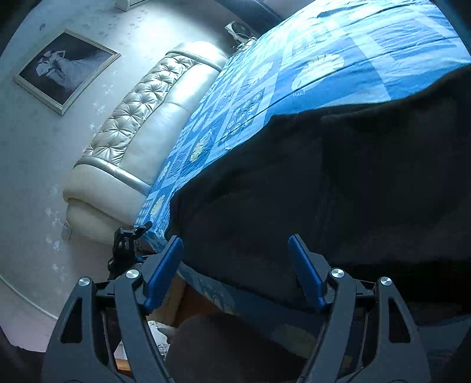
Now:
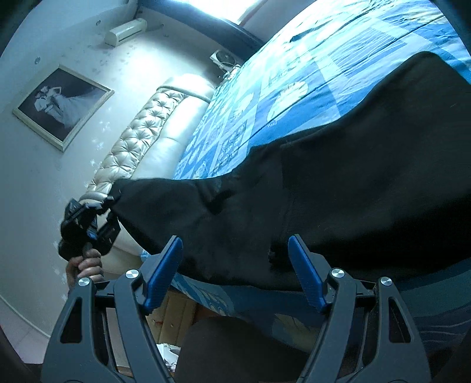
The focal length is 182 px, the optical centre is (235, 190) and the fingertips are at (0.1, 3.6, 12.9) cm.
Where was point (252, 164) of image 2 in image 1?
[273, 137]
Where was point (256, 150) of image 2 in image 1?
[279, 120]
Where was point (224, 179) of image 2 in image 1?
[235, 154]
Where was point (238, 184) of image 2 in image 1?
[251, 161]
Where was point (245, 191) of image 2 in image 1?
[260, 170]
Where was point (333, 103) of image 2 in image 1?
[379, 82]
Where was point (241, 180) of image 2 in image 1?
[256, 156]
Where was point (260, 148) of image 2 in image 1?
[285, 119]
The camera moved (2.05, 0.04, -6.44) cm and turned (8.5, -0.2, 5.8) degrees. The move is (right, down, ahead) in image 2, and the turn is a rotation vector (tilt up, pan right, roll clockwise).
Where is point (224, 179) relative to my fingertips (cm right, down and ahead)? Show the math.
In image 1: (235, 154)
Lens distortion: small
Without the rotation = (235, 154) rotated by (-8.5, 0.2, -5.8) degrees = (233, 182)
Disparity in x = 233 - 224 = 9 px, too small to triangulate
Depth by eye ≈ 37.2 cm
Right of the camera = (x - centre x) · depth / focal length = (224 - 235) · 37.2 / 182 = -2.2 cm
Down from the camera = (y - centre y) · depth / focal length = (179 - 190) · 37.2 / 182 = -2.2 cm
From the fingertips = (right, down, depth) - fingertips = (-2.2, -2.2, 37.2) - (0.1, 3.6, 12.9) = (-2.3, -5.8, 24.3) cm
If I closed now, would that point be between the fingertips? no
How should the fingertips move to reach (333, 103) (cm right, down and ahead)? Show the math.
In image 1: (379, 82)
Lens distortion: too large to triangulate
Depth by eye ≈ 23.1 cm
Right of the camera ≈ 15.3 cm
Down from the camera ≈ -13.5 cm
From the fingertips = (right, down, depth) - fingertips = (15.3, -13.5, 23.1) - (0.1, 3.6, 12.9) = (15.2, -17.1, 10.2) cm
If I closed now, would that point be between the fingertips? no
